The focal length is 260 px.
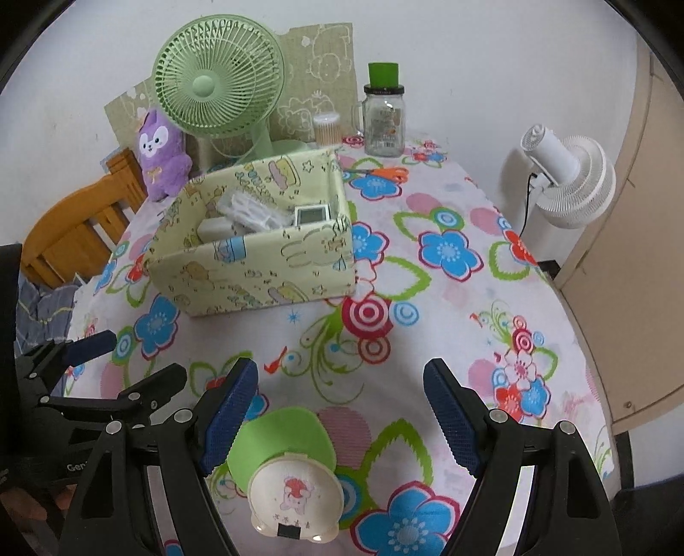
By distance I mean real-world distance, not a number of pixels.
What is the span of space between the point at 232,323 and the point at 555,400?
0.35 m

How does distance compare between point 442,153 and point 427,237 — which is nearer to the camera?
point 427,237

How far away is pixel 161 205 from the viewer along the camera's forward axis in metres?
0.46

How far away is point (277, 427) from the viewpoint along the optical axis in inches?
7.58

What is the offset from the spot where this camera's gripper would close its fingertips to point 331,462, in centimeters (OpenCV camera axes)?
(-0.8, 9.5, 4.4)

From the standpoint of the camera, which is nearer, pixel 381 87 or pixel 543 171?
pixel 381 87

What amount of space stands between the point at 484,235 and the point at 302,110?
459 millimetres

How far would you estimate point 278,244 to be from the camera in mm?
197

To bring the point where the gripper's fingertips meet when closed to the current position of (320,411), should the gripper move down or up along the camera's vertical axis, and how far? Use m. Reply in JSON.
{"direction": "down", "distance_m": 0.064}

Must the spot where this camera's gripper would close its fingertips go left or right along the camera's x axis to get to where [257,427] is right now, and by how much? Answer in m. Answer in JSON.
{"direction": "left", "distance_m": 0.071}

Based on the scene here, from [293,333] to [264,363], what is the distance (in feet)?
0.14

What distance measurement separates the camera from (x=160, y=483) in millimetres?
163

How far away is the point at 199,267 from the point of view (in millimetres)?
201

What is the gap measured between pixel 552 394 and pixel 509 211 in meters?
0.81

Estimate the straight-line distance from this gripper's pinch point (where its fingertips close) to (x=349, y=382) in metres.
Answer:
0.10

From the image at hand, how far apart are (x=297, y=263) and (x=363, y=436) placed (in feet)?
0.50

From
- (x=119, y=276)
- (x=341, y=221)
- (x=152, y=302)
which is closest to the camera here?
(x=341, y=221)

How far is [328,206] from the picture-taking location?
0.32 metres

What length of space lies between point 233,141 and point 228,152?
0.03m

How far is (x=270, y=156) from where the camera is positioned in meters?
0.45

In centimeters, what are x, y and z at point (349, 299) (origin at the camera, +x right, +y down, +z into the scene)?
(0.9, 0.7, 27.1)

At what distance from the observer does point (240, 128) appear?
0.34 m

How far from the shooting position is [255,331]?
258mm

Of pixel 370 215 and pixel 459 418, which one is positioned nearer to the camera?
pixel 459 418

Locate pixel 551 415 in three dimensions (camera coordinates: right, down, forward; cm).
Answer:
(20.0, 11.7, 16.9)

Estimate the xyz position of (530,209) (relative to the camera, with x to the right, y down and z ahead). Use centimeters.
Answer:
(52.2, -22.8, 55.7)

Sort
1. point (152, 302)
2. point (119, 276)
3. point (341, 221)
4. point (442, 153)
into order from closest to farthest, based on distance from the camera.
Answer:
point (341, 221)
point (152, 302)
point (119, 276)
point (442, 153)
